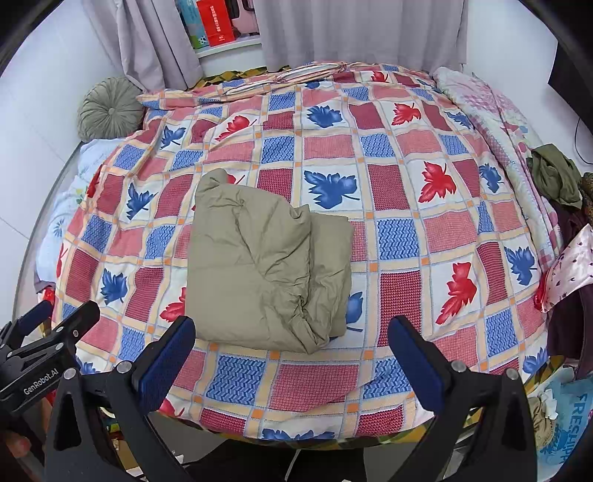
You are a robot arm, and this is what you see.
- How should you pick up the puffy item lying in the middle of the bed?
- Grip a thick fold gently and lift slowly.
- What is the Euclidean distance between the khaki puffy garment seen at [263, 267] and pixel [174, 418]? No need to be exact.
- 40 cm.
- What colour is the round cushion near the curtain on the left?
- Greyish green.
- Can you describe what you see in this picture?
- A folded puffy garment lies on a bed with a patchwork, leaf-patterned cover, with gripper arms in the foreground, grey curtains at the back and piles of fabric at the right side.
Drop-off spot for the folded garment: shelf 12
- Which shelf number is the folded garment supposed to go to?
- The folded garment should go to shelf 12.
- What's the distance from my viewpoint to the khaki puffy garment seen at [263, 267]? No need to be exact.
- 37 cm.
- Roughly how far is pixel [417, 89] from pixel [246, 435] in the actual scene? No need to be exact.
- 123 cm.
